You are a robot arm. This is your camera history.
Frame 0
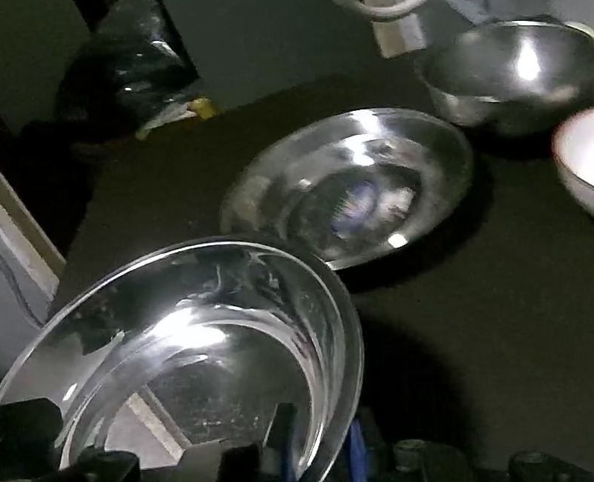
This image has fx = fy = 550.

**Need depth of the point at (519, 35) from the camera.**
36.1 cm

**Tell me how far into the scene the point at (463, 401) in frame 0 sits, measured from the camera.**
22.3 cm

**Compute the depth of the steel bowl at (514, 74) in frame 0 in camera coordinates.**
36.1 cm

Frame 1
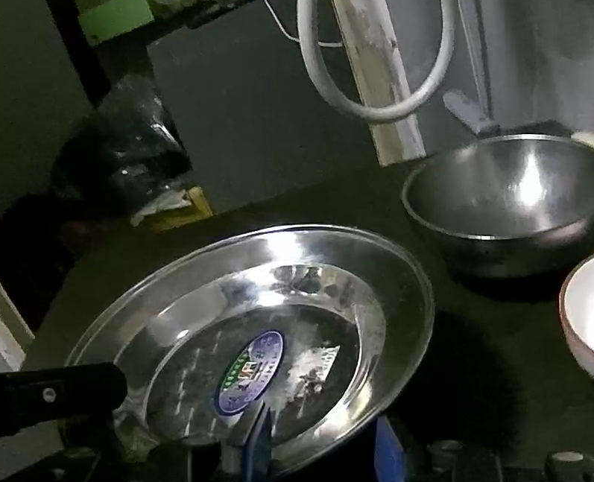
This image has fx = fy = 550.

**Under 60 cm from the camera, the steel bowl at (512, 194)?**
Yes

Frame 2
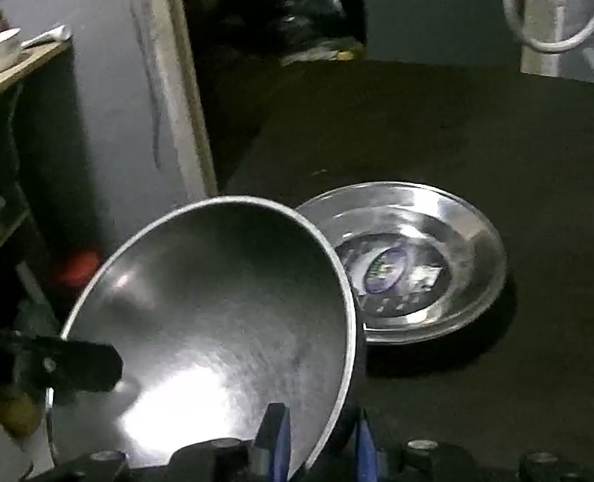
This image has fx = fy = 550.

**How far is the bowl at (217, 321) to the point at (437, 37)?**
127.8 cm

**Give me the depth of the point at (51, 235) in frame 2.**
143.1 cm

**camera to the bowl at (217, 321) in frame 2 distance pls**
20.2 cm

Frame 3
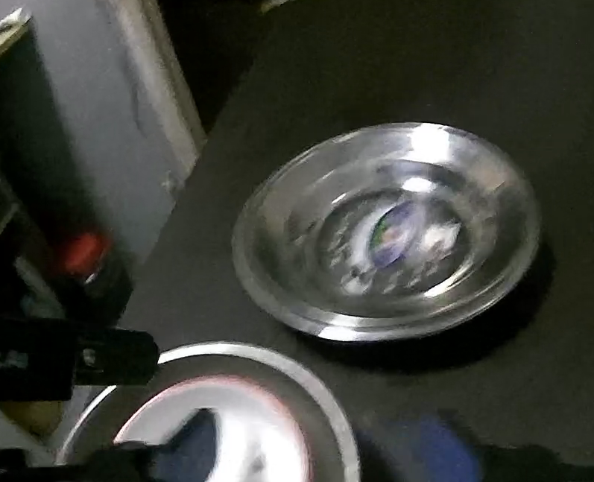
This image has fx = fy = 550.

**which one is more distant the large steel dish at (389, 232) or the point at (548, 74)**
The point at (548, 74)

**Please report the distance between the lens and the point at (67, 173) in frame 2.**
133.5 cm

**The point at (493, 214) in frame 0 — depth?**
30.3 cm

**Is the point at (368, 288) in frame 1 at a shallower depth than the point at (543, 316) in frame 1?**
Yes

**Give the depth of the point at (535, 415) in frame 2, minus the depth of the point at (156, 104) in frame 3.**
-84.0 cm

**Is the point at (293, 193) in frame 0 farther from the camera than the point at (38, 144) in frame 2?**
No

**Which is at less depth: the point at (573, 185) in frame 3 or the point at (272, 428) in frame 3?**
The point at (272, 428) in frame 3

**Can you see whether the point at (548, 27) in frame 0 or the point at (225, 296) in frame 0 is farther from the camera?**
The point at (548, 27) in frame 0

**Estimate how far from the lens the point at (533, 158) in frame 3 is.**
36.1 cm

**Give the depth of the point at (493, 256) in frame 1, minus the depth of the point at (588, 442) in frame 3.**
4.6 cm

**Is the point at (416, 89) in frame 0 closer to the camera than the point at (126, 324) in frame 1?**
No

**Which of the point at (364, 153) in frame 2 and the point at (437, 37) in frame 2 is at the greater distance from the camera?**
The point at (437, 37) in frame 2

